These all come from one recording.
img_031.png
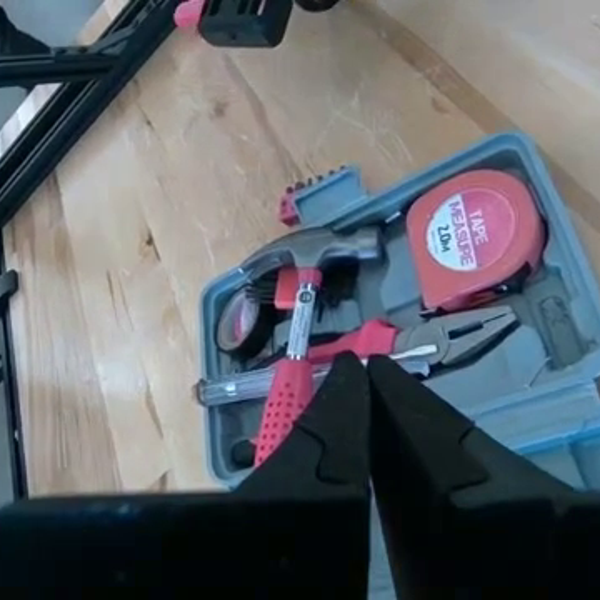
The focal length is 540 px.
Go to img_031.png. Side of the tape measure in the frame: right.
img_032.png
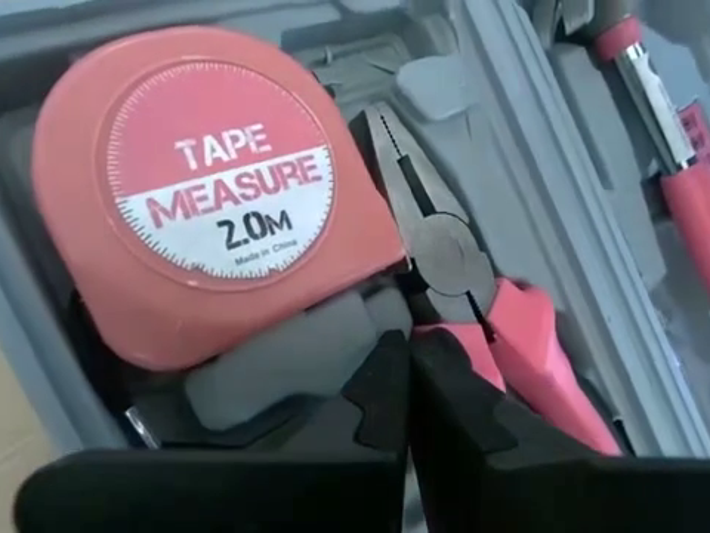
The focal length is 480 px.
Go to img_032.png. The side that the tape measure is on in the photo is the left.
